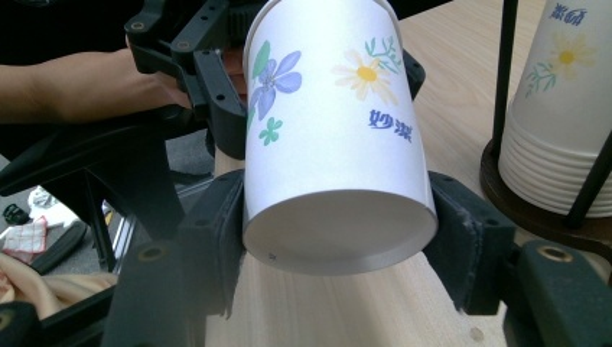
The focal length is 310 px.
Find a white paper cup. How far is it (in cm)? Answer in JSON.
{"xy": [341, 220], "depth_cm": 7.1}
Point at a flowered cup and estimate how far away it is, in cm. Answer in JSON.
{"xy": [557, 127], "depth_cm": 14.7}
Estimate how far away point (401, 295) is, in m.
0.18
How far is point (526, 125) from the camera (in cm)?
16.4
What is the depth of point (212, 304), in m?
0.07
